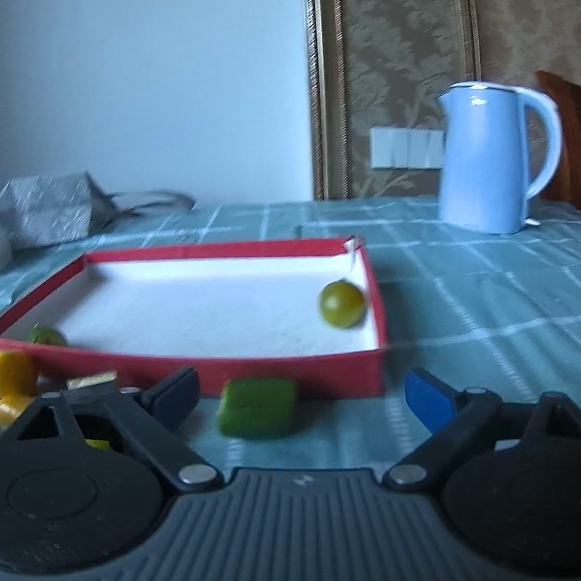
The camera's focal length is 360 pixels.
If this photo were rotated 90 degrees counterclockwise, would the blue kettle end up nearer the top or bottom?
top

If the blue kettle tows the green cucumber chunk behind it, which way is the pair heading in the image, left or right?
right

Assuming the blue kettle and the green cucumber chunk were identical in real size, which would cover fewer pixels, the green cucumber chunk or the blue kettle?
the blue kettle

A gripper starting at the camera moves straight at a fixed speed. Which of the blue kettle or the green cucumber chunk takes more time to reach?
the blue kettle

